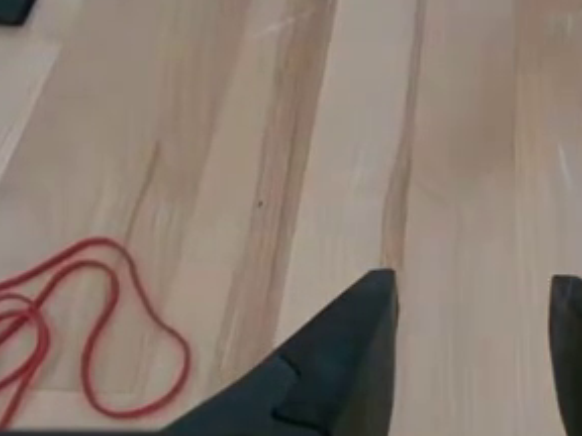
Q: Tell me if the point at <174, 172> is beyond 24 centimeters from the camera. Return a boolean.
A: true
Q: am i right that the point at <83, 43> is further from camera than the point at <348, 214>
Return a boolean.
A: true
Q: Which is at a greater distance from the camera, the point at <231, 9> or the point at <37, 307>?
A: the point at <231, 9>
